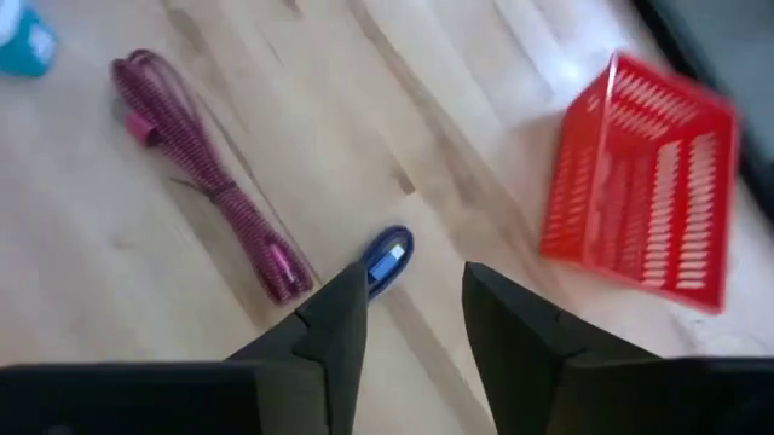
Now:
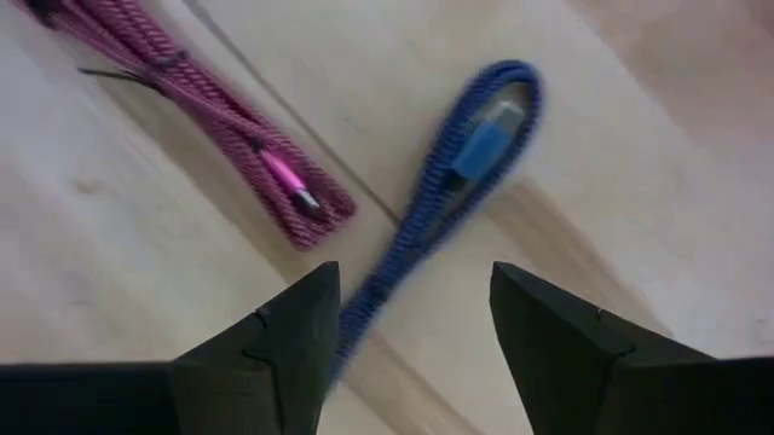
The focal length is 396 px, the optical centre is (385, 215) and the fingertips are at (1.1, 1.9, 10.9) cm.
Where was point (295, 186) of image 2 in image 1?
[284, 267]
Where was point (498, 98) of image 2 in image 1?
[395, 242]
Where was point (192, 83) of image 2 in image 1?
[237, 200]
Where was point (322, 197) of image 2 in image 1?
[297, 276]
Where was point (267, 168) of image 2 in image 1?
[271, 254]
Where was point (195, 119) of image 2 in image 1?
[229, 219]
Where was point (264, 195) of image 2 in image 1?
[261, 270]
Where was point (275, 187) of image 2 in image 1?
[273, 266]
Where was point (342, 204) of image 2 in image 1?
[306, 282]
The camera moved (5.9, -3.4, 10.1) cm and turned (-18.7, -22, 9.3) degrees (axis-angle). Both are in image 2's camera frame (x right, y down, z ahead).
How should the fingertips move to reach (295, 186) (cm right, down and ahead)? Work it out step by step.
In image 1: (284, 267)
Lens distortion: small
With the camera's turn undone = (284, 267) rotated by (18.7, 22, -9.3) degrees = (438, 139)
Parallax in x = 438 − 295 = 143 px
Pixels from centre = 438 − 385 = 53 px
Depth = (focal length × move right − pixels from centre × move ahead) ÷ parallax = (396 × 5.9 − 53 × 10.1) ÷ 143 = (2336.4 − 535.3) ÷ 143 = 1801.1 ÷ 143 = 12.6 cm
Right of the camera = (x − centre x) × depth ÷ focal length = (295 − 385) × 12.6 ÷ 396 = -2.9 cm
Down from the camera = (y − centre y) × depth ÷ focal length = (186 − 215) × 12.6 ÷ 396 = -0.9 cm
From the fingertips = (right, down, depth) − fingertips = (-2.9, -0.9, 12.6) − (1.1, 1.9, 10.9) = (-4.0, -2.8, 1.7) cm
Is that point where the fingertips would close? no
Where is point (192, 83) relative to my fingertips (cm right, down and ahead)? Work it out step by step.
In image 1: (237, 200)
Lens distortion: small
With the camera's turn undone = (237, 200) rotated by (18.7, 22, -9.3) degrees = (381, 81)
Parallax in x = 381 − 192 = 189 px
Pixels from centre = 381 − 385 = -4 px
Depth = (focal length × move right − pixels from centre × move ahead) ÷ parallax = (396 × 5.9 − (-4) × 10.1) ÷ 189 = (2336.4 − (-40.4)) ÷ 189 = 2376.8 ÷ 189 = 12.6 cm
Right of the camera = (x − centre x) × depth ÷ focal length = (192 − 385) × 12.6 ÷ 396 = -6.1 cm
Down from the camera = (y − centre y) × depth ÷ focal length = (83 − 215) × 12.6 ÷ 396 = -4.2 cm
From the fingertips = (right, down, depth) − fingertips = (-6.1, -4.2, 12.6) − (1.1, 1.9, 10.9) = (-7.2, -6.1, 1.7) cm
Is that point where the fingertips would close? no
